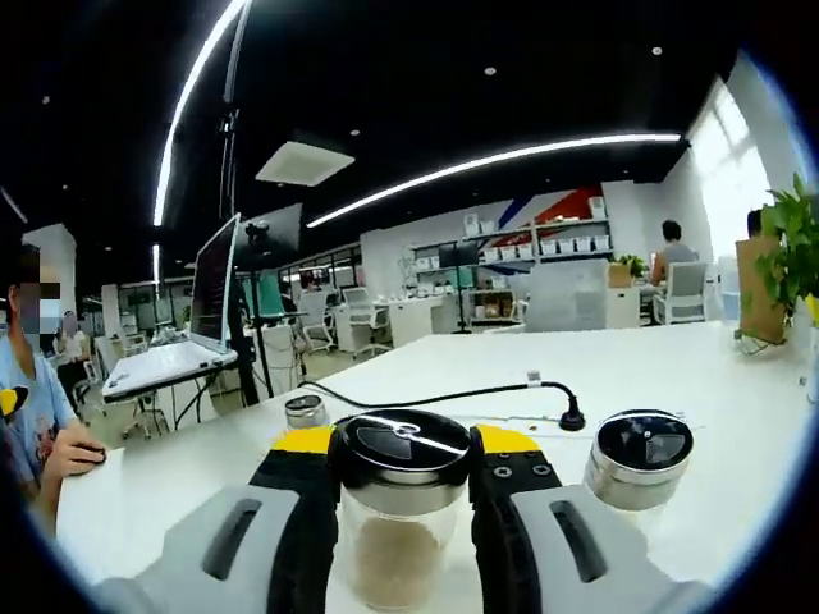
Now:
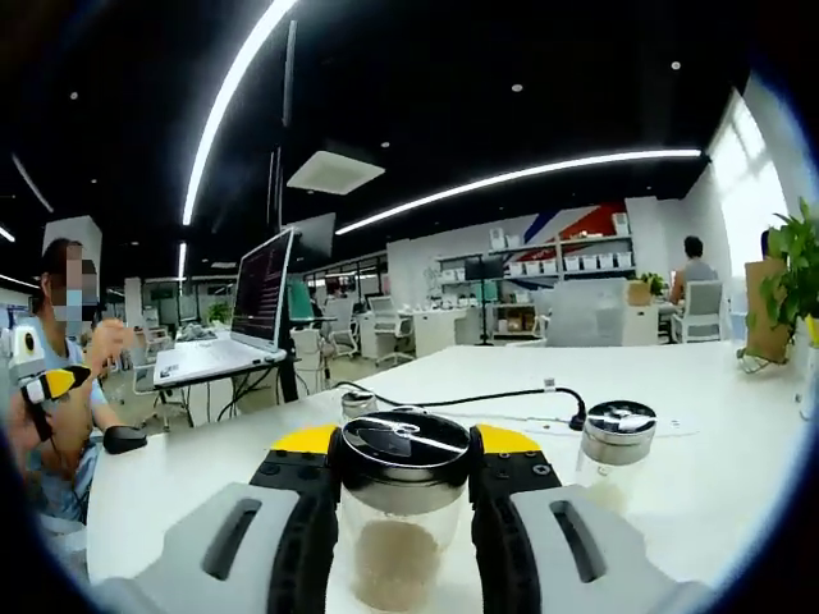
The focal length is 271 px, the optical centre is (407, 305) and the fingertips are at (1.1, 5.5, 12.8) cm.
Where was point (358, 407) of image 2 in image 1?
[304, 416]
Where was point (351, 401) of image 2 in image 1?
[294, 409]
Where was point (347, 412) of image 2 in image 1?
[292, 421]
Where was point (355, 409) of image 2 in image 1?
[300, 419]
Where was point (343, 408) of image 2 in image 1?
[287, 417]
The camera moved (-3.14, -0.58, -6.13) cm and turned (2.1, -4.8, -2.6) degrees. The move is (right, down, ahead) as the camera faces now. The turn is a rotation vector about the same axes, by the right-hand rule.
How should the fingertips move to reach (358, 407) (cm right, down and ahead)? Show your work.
Match in image 1: (304, 416)
Lens distortion: too large to triangulate
Depth by eye: about 31.0 cm
Right of the camera: about -5.9 cm
Down from the camera: about 12.4 cm
Offset = (right, down, depth) - fingertips = (-5.9, 12.4, 31.0) - (1.1, 5.5, 12.8) = (-7.0, 6.9, 18.2) cm
Between the fingers? no
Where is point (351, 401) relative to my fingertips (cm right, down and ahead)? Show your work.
Match in image 1: (294, 409)
Lens distortion: too large to triangulate
Depth by eye: about 31.4 cm
Right of the camera: about -6.9 cm
Down from the camera: about 11.8 cm
Offset = (right, down, depth) - fingertips = (-6.9, 11.8, 31.4) - (1.1, 5.5, 12.8) = (-8.0, 6.3, 18.6) cm
Between the fingers? no
